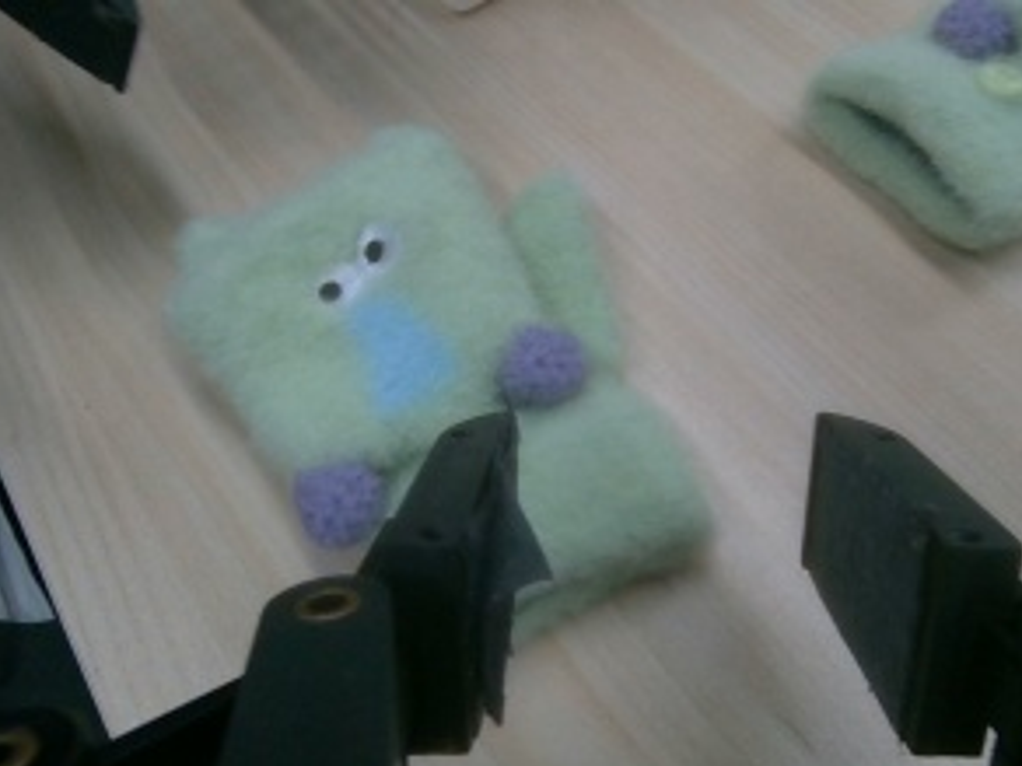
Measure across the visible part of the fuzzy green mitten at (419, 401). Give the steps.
Real span ≈ 7.2 cm
Endpoints: (282, 468), (610, 310)
Apparent span = √((610 - 282)² + (468 - 310)²) = 364 px
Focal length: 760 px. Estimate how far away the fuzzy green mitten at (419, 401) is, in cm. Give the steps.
Depth = focal length × real span / apparent span = 760 × 7.2 / 364 = 15.0 cm
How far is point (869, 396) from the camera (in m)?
0.15
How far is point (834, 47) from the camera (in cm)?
20.0
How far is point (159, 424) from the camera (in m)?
0.16
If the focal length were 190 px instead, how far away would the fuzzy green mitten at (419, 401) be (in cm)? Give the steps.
Depth = focal length × real span / apparent span = 190 × 7.2 / 364 = 3.8 cm
